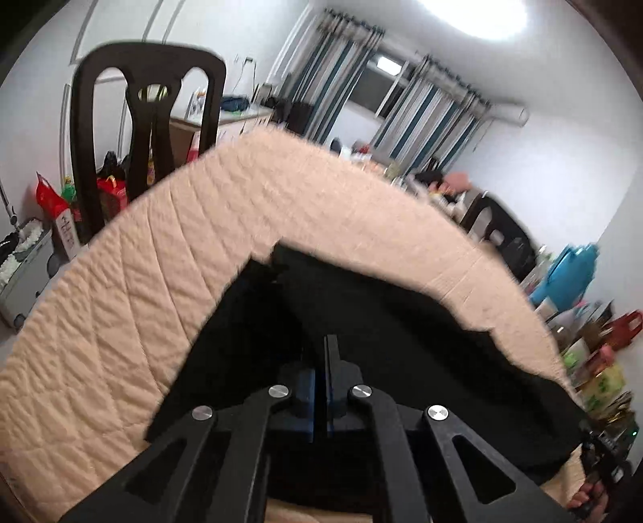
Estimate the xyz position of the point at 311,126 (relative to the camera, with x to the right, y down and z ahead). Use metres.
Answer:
(-0.103, -2.593, 3.728)

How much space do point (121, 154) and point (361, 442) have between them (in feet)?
5.805

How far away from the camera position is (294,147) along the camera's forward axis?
1.654 feet

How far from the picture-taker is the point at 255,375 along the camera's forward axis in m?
0.131

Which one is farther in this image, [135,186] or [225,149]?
[135,186]

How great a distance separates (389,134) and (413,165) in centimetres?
72.7

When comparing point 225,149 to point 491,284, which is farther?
point 491,284

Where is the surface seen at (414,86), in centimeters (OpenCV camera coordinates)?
(165.2, -324.6, 305.9)

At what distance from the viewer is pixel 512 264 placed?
0.805 meters

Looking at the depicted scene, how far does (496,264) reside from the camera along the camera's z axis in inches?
26.96

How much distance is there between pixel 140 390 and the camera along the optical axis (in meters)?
0.098

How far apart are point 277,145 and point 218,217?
330 millimetres

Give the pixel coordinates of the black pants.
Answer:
(362, 322)

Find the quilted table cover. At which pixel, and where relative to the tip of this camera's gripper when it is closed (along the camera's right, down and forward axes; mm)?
(121, 322), offset (-122, -6, -15)

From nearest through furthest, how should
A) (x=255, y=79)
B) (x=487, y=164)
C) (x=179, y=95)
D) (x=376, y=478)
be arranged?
(x=376, y=478) → (x=179, y=95) → (x=255, y=79) → (x=487, y=164)

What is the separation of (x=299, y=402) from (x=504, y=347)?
403mm

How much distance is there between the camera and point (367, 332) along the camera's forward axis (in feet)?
0.647

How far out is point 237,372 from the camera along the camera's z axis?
129 mm

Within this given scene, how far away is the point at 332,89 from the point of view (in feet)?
10.769
